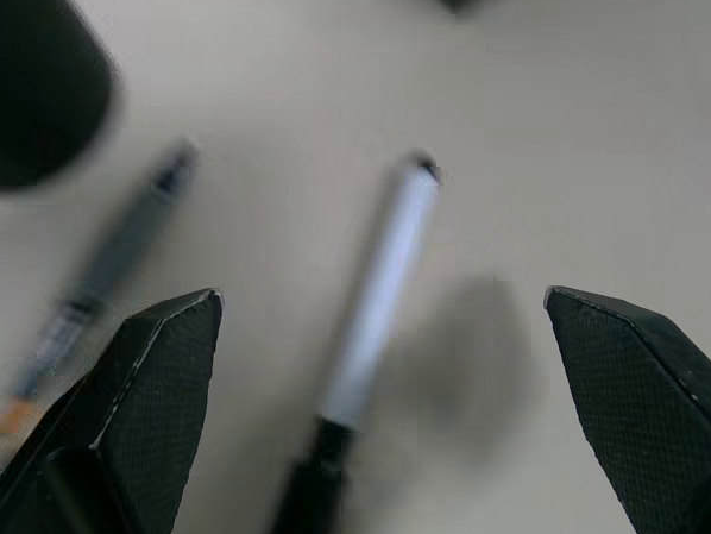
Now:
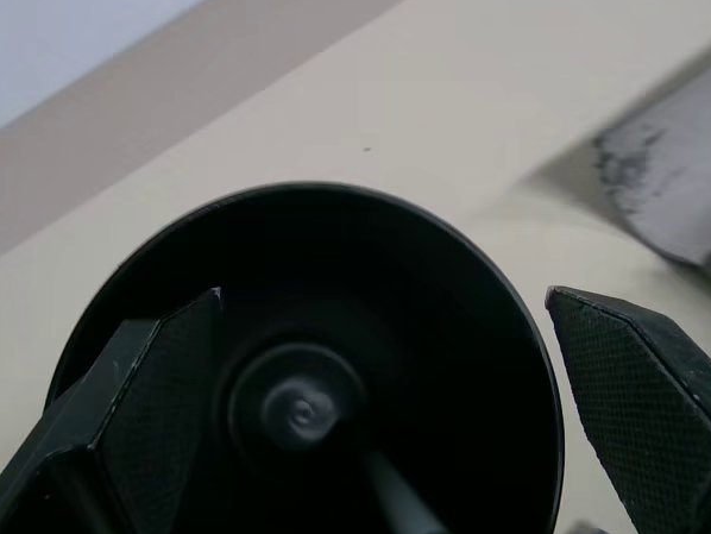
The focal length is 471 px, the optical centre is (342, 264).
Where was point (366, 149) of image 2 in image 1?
out of view
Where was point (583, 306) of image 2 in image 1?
on the gripper
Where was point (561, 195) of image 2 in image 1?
out of view
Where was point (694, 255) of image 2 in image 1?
out of view
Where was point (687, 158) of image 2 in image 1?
out of view
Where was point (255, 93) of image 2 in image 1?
out of view
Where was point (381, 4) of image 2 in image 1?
out of view
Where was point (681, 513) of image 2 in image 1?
on the gripper
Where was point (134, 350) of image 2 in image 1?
on the gripper
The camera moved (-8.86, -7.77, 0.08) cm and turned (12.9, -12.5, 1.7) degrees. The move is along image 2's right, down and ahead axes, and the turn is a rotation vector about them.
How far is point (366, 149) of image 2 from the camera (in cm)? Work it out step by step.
Match in image 1: out of view, so can't triangulate
Depth ≈ 27.0 cm
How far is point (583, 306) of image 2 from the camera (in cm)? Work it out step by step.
Match in image 1: it moves with the camera, so can't triangulate
Depth ≈ 8.7 cm
